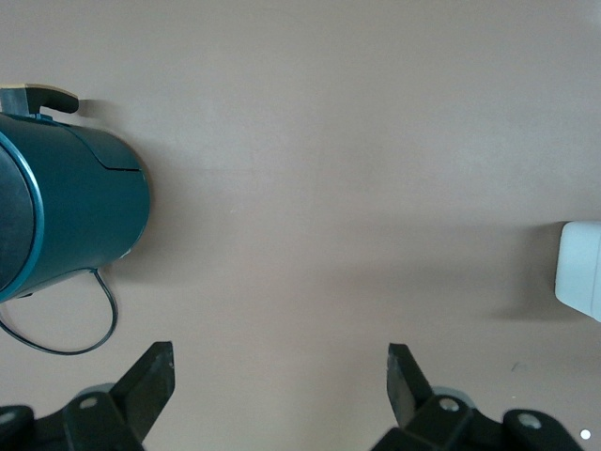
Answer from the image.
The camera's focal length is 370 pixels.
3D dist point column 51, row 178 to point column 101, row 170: 10.3 centimetres
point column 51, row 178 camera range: 37.7 centimetres
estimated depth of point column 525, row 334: 63.5 centimetres
